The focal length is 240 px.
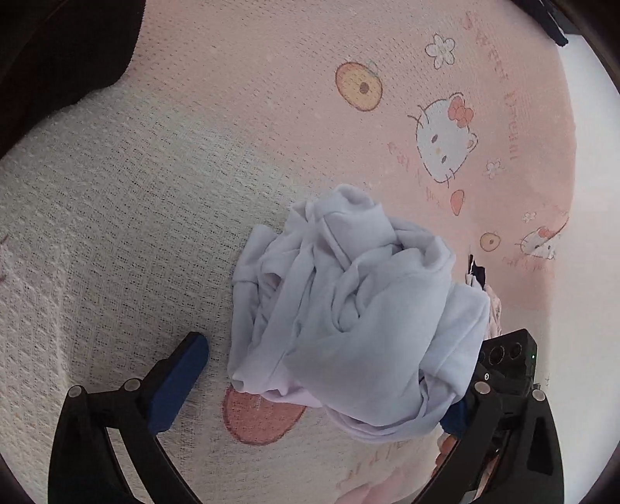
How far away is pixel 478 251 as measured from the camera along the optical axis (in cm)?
58.5

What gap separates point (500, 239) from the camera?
0.55 metres

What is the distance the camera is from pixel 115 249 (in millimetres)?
98

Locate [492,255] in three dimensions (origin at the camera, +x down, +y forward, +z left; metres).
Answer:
(-0.021, 0.573, -0.563)

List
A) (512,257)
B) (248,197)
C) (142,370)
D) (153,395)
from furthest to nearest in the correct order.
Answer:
(512,257), (248,197), (142,370), (153,395)

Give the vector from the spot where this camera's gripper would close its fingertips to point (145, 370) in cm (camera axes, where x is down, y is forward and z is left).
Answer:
(2.4, -3.2, 8.8)

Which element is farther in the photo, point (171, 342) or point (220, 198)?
point (220, 198)

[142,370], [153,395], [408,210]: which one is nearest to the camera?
[153,395]

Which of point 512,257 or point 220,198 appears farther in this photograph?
point 512,257

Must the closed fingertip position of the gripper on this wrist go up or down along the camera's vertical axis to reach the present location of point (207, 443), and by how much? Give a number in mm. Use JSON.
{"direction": "down", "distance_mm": 79}

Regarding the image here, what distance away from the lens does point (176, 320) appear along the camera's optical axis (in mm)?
116

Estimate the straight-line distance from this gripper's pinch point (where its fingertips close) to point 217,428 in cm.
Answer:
9.1

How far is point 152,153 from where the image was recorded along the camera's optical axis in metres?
0.12

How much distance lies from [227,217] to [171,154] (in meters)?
0.06

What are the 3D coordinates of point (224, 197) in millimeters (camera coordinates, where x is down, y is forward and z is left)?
(-43, 148, 56)

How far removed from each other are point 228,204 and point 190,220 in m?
0.03

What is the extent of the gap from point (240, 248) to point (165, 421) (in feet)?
0.36

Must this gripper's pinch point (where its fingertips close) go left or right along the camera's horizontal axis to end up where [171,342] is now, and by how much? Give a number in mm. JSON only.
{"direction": "left", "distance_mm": 75}

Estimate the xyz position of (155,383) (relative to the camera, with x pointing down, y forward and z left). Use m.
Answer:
(0.045, 0.068, 0.057)

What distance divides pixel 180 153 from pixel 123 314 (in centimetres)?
10.5

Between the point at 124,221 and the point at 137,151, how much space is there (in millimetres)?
48

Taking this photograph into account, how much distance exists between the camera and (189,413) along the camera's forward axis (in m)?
0.11

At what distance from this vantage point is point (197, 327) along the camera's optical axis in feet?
0.40

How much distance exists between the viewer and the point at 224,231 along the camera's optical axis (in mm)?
145

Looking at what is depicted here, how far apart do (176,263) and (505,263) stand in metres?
0.81

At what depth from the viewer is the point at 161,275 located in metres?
0.12
